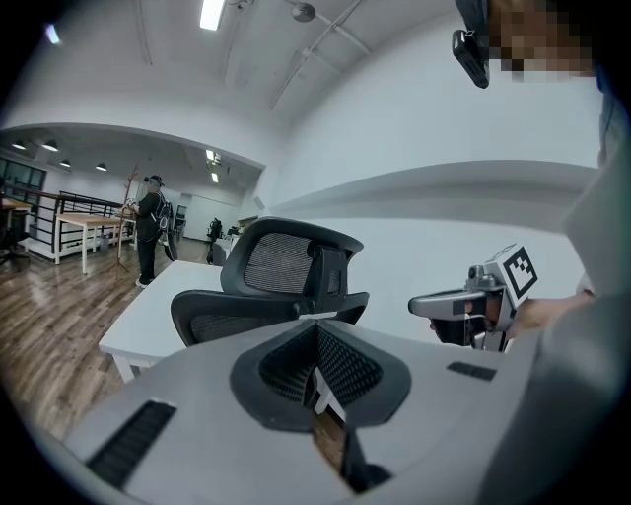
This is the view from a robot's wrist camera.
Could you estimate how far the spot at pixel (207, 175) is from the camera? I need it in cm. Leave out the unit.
373.9

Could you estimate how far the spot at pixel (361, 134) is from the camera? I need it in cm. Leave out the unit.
73.8

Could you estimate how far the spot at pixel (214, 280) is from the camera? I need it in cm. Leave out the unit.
86.3

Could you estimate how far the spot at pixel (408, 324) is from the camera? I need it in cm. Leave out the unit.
53.2

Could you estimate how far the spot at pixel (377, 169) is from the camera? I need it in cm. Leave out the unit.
61.0

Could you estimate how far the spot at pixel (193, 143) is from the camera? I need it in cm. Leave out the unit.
146.4

